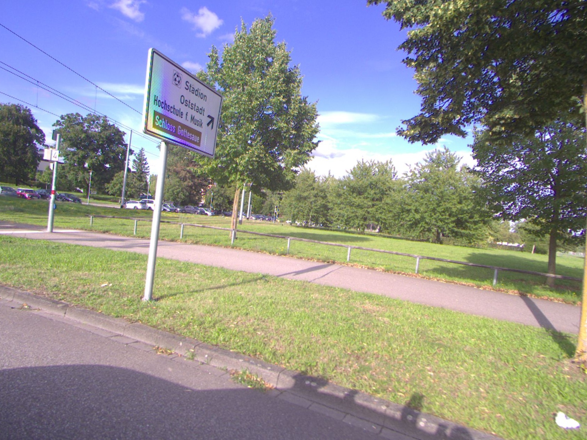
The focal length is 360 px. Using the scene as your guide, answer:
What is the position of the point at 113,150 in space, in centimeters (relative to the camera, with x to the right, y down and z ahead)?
(-3536, -1317, 7301)

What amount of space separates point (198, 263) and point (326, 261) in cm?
473

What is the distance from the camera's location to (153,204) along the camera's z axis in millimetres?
57953

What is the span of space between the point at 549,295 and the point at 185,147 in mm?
9973

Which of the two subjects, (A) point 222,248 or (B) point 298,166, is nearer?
(A) point 222,248

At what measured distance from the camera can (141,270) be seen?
774 centimetres

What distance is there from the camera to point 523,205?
12282mm

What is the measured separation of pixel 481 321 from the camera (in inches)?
245

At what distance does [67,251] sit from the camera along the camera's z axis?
893cm

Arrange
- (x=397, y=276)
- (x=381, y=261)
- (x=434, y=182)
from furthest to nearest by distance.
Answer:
(x=434, y=182), (x=381, y=261), (x=397, y=276)

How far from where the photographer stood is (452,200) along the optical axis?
3466 centimetres

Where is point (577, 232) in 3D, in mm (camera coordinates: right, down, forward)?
(7924, 326, 9766)

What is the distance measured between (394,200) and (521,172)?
31.0 metres

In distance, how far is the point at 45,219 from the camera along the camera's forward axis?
19.8 meters

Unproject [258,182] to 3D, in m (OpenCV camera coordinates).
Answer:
(-1.61, -1.69, 16.94)

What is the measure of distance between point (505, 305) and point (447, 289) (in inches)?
63.4

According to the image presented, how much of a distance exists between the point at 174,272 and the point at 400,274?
6926mm

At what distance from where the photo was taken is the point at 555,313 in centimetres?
777

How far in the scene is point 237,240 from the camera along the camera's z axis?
641 inches

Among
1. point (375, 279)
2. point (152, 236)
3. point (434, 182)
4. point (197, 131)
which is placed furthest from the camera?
point (434, 182)

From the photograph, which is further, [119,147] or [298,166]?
[119,147]

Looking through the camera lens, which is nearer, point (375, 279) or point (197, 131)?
point (197, 131)

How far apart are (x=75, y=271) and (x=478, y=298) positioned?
8.80 meters
